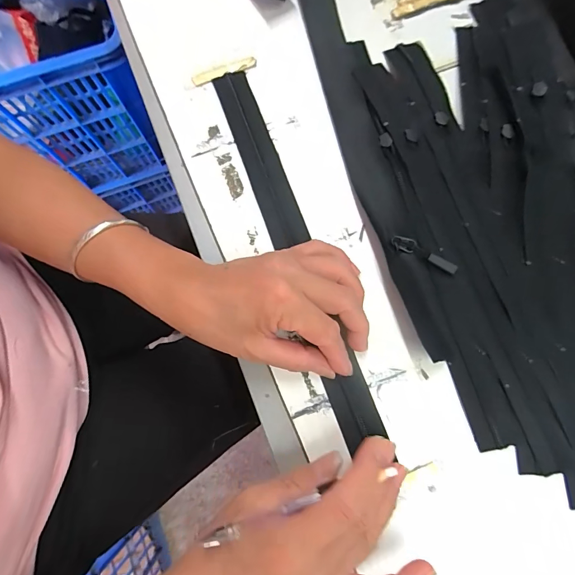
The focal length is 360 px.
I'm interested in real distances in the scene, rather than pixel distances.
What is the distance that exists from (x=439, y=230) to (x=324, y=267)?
110mm

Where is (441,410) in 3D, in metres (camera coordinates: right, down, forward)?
(0.115, 0.091, 0.270)

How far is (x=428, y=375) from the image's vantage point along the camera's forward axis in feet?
0.898

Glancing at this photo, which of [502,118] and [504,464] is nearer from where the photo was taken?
[504,464]

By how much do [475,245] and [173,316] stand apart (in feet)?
0.779

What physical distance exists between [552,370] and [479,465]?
0.294ft

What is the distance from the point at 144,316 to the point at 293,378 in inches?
9.98

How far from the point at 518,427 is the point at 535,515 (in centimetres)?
6.0

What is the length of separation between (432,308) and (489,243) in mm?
70

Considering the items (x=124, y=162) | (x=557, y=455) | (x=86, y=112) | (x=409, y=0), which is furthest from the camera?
(x=124, y=162)

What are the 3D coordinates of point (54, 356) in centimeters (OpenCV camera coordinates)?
(-20.5, 6.0, 32.1)

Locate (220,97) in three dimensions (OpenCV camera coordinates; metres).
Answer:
(-0.059, -0.168, 0.323)

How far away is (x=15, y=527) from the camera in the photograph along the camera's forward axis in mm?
269

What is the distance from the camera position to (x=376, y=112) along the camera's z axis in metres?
0.307

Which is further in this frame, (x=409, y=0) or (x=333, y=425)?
(x=409, y=0)

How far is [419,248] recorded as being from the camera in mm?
284

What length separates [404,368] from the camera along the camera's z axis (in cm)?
27.6

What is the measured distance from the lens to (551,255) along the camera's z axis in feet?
0.950

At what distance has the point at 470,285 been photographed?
0.933 ft

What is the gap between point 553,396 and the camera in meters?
0.266

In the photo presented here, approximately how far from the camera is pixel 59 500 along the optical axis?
0.314 meters

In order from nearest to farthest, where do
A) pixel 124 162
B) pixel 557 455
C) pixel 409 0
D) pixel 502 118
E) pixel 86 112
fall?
pixel 557 455
pixel 502 118
pixel 409 0
pixel 86 112
pixel 124 162
